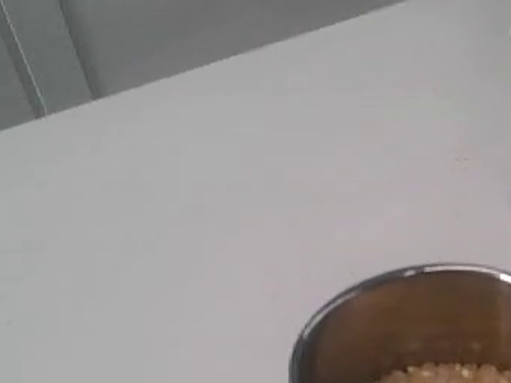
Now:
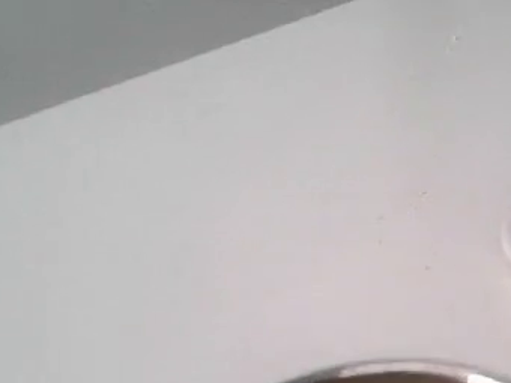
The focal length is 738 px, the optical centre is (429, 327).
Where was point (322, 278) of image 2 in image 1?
[380, 222]
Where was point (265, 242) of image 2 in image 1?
[339, 194]
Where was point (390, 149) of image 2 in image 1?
[438, 127]
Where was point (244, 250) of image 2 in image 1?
[323, 199]
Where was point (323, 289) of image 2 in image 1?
[381, 230]
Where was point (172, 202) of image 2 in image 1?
[269, 161]
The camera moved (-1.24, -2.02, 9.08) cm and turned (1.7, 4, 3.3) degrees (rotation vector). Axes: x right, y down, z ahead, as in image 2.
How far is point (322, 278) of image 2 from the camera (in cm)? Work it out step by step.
Same point in image 1: (380, 222)
Lens distortion: small
With the camera's turn undone = (380, 222) rotated by (-1.7, -4, -3.3) degrees = (323, 248)
Shift in y = 248 - 278 = -30 px
Pixels from centre = 248 - 327 = -79 px
Depth = (focal length × move down - pixels from centre × move ahead) / shift = (738 × (-2.02) - (-79) × 9.08) / (-30) = (-1490.76 - (-717.32)) / (-30) = -773.44 / (-30) = 25.8 cm
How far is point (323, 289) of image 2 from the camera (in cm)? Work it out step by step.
Same point in image 1: (381, 230)
Lens distortion: small
With the camera's turn undone = (381, 230) rotated by (-1.7, -4, -3.3) degrees = (324, 256)
Shift in y = 256 - 289 = -33 px
Pixels from centre = 256 - 327 = -71 px
Depth = (focal length × move down - pixels from centre × move ahead) / shift = (738 × (-2.02) - (-71) × 9.08) / (-33) = (-1490.76 - (-644.68)) / (-33) = -846.08 / (-33) = 25.6 cm
